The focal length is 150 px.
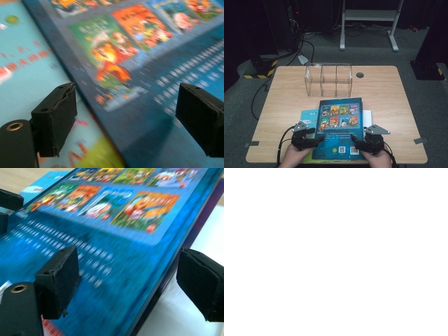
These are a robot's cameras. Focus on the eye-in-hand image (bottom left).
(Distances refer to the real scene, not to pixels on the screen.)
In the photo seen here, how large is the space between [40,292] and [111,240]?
0.071 metres

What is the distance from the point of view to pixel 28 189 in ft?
0.945

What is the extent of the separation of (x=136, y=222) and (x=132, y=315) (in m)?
0.081

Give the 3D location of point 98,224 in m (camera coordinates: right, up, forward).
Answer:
(-0.013, 0.027, 0.149)

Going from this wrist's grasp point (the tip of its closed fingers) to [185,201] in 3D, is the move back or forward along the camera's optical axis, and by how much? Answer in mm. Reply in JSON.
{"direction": "forward", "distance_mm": 23}

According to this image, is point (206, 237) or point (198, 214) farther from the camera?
point (206, 237)

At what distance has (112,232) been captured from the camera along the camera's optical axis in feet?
0.437

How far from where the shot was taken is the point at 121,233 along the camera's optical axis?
0.127 meters

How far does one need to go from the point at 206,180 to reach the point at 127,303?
152mm

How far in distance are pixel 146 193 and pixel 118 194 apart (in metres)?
0.033

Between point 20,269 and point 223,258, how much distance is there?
17.9 cm

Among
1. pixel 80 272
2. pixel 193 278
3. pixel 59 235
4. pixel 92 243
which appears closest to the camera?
pixel 193 278

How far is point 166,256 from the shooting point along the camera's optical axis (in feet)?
0.313

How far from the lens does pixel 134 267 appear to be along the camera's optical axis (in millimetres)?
97

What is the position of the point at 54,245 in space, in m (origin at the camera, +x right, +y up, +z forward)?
(-0.053, 0.006, 0.144)

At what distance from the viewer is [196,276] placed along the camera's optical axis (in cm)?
7.8

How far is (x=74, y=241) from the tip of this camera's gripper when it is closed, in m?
0.054

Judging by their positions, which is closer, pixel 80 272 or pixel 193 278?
pixel 193 278

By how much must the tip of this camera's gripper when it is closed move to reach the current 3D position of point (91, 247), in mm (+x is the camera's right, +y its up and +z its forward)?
(-27, 10, 12)

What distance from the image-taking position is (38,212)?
0.194 meters

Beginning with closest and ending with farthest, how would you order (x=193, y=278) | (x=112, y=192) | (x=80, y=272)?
(x=193, y=278), (x=80, y=272), (x=112, y=192)

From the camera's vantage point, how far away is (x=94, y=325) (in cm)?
8.1

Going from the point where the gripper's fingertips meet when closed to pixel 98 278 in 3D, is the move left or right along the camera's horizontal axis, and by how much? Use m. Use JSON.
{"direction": "left", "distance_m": 0.019}

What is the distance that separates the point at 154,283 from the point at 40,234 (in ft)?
0.440

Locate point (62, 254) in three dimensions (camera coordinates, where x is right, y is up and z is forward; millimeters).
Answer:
(-27, -1, 83)

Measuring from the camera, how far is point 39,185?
0.935ft

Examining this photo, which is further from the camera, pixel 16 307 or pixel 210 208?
pixel 210 208
